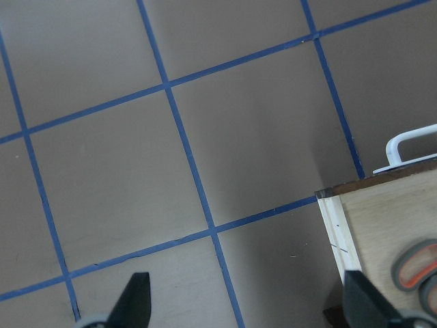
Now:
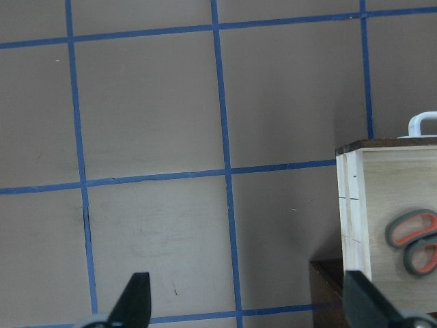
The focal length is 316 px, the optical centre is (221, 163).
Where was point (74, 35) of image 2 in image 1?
[28, 127]
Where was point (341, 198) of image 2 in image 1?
[333, 246]
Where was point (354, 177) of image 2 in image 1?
[338, 226]
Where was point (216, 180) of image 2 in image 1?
[203, 242]
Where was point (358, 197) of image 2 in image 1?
[346, 249]
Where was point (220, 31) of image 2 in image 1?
[172, 88]
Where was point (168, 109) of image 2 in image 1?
[136, 180]
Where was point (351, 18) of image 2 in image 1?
[303, 42]
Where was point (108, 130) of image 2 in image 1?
[81, 215]
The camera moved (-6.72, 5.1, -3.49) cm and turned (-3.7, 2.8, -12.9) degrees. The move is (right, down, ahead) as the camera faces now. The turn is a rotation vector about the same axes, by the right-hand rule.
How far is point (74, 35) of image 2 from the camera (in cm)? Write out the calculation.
In image 1: (28, 127)
Lens distortion: small
With the camera's turn undone = (28, 127) rotated by (3.7, -2.8, 12.9) degrees = (19, 59)
Disparity in x = 19 - 74 = -55 px
Pixels from centre = 19 - 221 = -202 px
Depth = (focal length * move right - pixels from centre * move ahead) / disparity = (316 * (-6.72) - (-202) * (-3.49)) / (-55) = (-2123.52 - 704.98) / (-55) = -2828.5 / (-55) = 51.4 cm
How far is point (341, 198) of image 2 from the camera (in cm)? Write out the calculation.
In image 1: (333, 246)
Lens distortion: small
With the camera's turn undone = (333, 246) rotated by (3.7, -2.8, 12.9) degrees = (296, 244)
Disparity in y = 244 - 198 = 46 px
Pixels from centre = 244 - 163 = 81 px
Depth = (focal length * move down - pixels from centre * move ahead) / disparity = (316 * 5.1 - 81 * (-3.49)) / 46 = (1611.6 - (-282.69)) / 46 = 1894.29 / 46 = 41.2 cm
